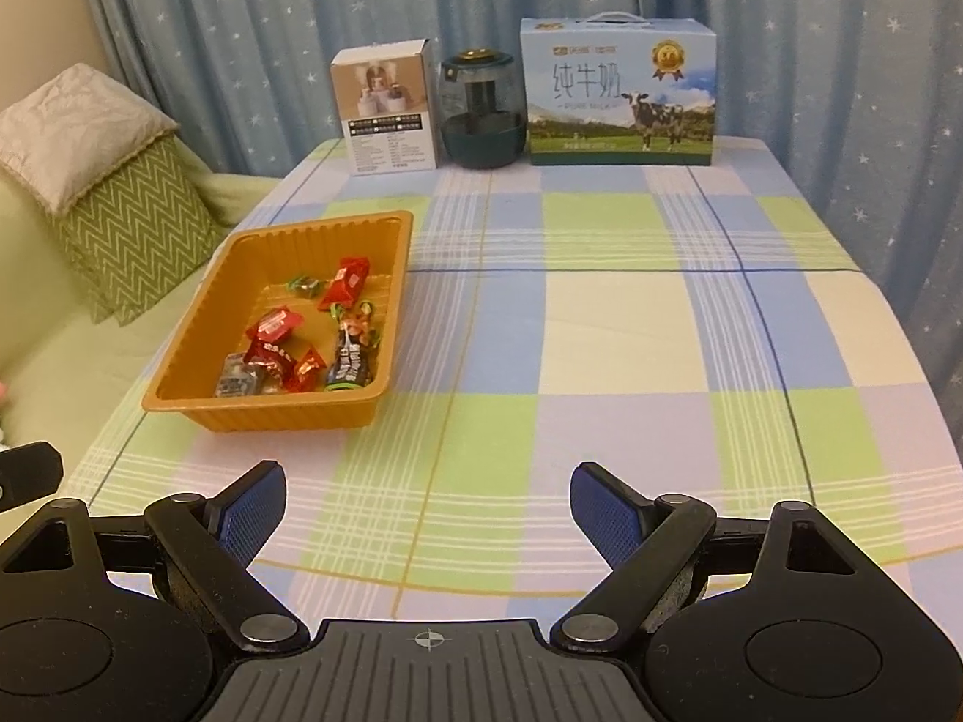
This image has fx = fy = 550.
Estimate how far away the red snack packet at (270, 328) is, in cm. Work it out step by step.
Physical size ≈ 4.4 cm
Edge pixels: (257, 340), (292, 311)
Size in pixels = √((292 − 257)² + (340 − 311)²) = 45 px
Depth = focal length × physical size ÷ size in pixels = 550 × 4.4 ÷ 45 = 53.8 cm
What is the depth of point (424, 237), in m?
0.658
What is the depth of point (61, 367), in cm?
113.0
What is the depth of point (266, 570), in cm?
35.8
